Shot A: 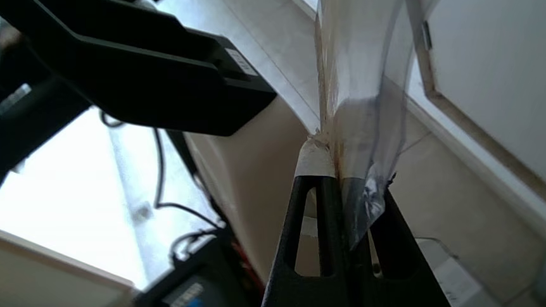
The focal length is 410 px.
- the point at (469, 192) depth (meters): 1.32
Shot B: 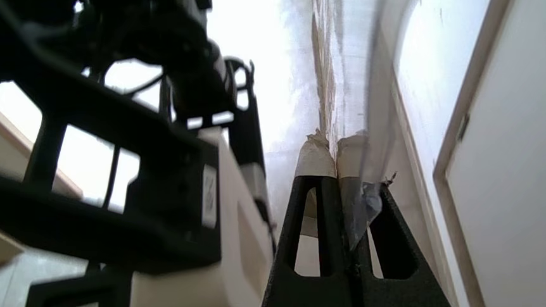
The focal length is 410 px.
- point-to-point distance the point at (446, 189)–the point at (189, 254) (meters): 1.12
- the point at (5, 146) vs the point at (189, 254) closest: point at (189, 254)
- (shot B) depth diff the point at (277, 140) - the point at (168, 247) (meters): 1.46
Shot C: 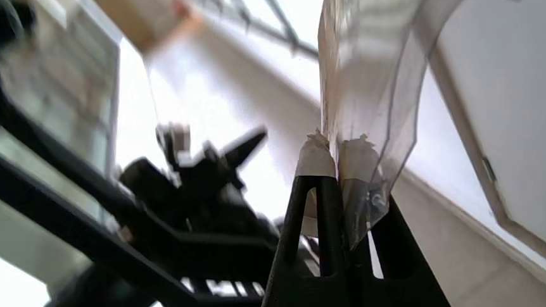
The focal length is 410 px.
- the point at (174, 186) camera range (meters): 0.68
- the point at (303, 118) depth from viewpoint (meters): 2.85
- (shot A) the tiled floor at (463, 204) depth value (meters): 1.31
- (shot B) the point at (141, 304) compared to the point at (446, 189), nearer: point at (141, 304)
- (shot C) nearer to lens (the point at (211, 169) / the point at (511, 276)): point at (211, 169)
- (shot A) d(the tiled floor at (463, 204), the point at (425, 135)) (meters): 0.31
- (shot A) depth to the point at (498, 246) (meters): 1.20
